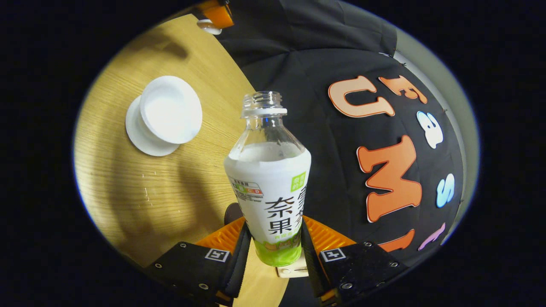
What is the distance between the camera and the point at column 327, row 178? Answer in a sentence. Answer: I'd estimate 487 mm.
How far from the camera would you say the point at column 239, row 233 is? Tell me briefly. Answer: About 102 mm from the camera.
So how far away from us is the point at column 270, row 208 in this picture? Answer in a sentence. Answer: It's about 80 mm away.
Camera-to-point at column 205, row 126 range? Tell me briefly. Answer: Maybe 244 mm.
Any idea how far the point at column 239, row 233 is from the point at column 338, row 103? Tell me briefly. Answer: Roughly 607 mm in a straight line.
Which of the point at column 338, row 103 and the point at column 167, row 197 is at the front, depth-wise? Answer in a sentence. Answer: The point at column 167, row 197 is nearer.
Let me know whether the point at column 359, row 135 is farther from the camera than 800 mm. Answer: no
